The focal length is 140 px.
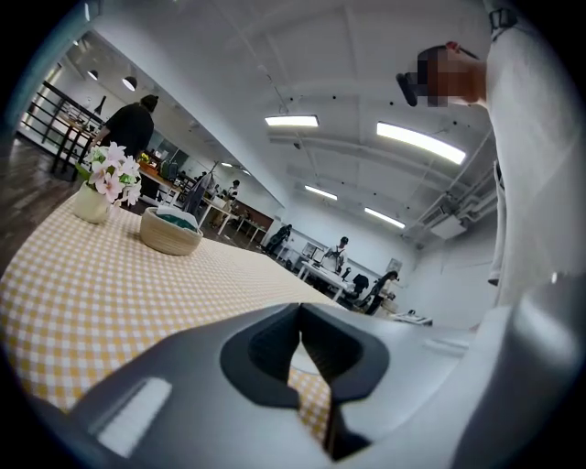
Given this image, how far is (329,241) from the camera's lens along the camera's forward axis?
4.781 metres

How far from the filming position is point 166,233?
0.969 ft

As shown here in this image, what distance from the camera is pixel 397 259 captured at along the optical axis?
412.6cm

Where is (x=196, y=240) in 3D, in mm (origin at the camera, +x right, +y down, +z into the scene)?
(-321, 17, 391)

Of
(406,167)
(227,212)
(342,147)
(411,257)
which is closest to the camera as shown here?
(406,167)

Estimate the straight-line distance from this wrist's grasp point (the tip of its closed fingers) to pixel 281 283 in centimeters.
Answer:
64.9

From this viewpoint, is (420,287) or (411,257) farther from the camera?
(411,257)

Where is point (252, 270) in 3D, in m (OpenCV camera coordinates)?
(-0.213, 0.176, 0.652)

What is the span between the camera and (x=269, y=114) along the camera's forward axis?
105.39 inches

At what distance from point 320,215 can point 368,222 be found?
1.767 metres

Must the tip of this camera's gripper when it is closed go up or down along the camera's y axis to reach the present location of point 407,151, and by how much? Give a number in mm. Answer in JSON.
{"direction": "up", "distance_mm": 1658}

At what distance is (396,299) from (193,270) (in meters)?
5.513

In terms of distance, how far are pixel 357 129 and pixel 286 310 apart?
3301mm

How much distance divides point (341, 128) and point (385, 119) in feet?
2.994

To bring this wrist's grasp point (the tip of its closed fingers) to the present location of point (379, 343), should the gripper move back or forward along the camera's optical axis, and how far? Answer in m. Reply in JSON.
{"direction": "back", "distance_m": 0.061}

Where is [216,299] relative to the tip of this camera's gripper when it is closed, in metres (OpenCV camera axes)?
(-0.202, 0.107, 0.185)

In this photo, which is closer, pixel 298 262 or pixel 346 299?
pixel 346 299

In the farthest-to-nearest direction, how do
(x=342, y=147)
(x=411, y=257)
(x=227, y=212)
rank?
1. (x=411, y=257)
2. (x=227, y=212)
3. (x=342, y=147)

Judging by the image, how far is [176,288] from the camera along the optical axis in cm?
23.4

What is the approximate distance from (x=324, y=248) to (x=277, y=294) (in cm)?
436.3

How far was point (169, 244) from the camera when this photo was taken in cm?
31.0

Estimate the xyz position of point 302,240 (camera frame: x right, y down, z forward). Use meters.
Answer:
(0.255, 0.192, 4.939)

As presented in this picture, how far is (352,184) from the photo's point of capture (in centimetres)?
375.6

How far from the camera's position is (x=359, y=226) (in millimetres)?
4630

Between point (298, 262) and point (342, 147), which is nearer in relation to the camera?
point (342, 147)

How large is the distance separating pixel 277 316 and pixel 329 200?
518.9 cm

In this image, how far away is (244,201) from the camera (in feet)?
16.532
